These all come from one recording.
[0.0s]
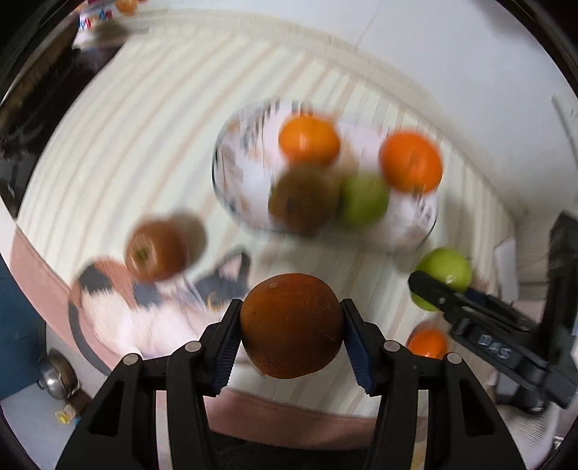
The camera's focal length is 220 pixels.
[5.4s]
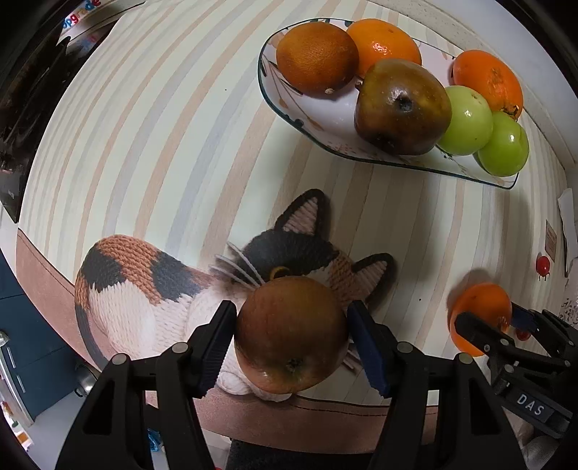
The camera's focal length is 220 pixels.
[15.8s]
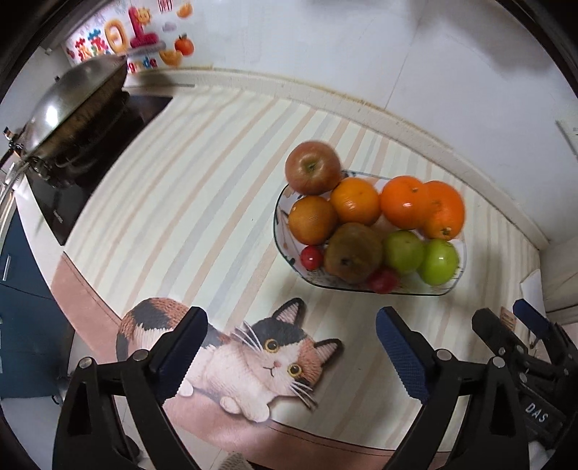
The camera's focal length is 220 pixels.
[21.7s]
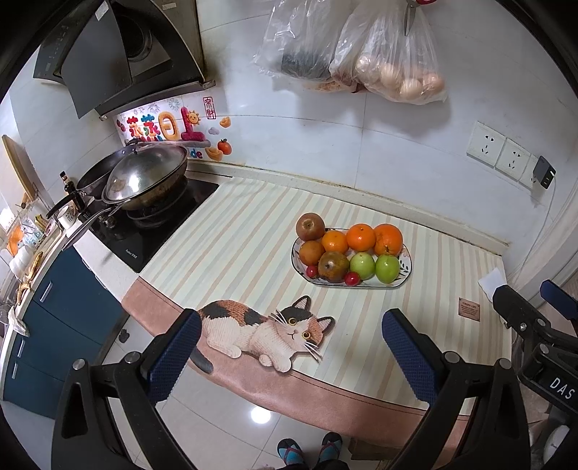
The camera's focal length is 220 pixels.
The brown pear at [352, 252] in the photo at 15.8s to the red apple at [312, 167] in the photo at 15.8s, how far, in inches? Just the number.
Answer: 3.6
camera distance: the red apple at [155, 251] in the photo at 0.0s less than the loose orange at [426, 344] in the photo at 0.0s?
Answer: Yes.
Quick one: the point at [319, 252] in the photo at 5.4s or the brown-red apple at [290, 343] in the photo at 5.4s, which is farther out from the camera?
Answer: point at [319, 252] in the photo at 5.4s
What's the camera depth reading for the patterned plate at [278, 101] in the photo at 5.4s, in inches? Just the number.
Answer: 4.7
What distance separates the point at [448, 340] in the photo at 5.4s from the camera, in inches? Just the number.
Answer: 5.9
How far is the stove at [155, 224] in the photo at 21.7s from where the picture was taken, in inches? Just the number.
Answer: 23.7
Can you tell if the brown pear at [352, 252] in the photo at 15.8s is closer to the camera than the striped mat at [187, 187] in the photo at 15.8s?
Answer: Yes.
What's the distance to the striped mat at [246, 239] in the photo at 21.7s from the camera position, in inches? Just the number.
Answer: 22.1
